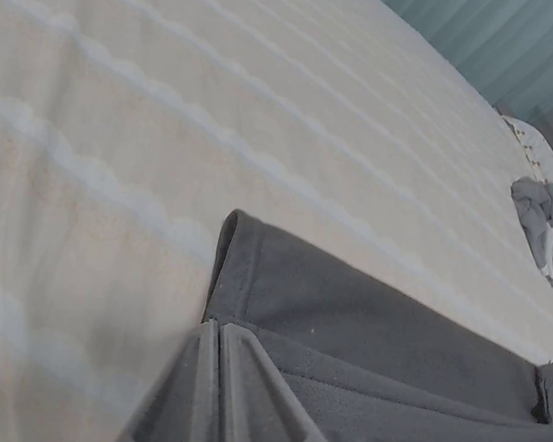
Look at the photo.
How far away does the spot at pixel (x=23, y=151) sit from the point where this was shot?
A: 2 cm
B: 5 cm
C: 1 cm
D: 11 cm
D: 11 cm

What's the difference between how far the spot at pixel (x=434, y=79) is and how far the spot at pixel (x=67, y=45) is from the camera?
A: 110 cm
B: 52 cm
C: 232 cm
D: 491 cm
B: 52 cm

Is the spot at pixel (x=195, y=169) less than 40 cm from the camera?
A: No
B: Yes
B: Yes

How far off is the spot at pixel (x=75, y=120) from whoever took this picture?
A: 8 cm
B: 13 cm
B: 13 cm

Along the viewing direction, how far away is the spot at pixel (x=155, y=50)?
A: 12 cm
B: 19 cm
B: 19 cm

What's the distance to the spot at pixel (x=404, y=202) from the camera position?
A: 49 cm
B: 29 cm
B: 29 cm

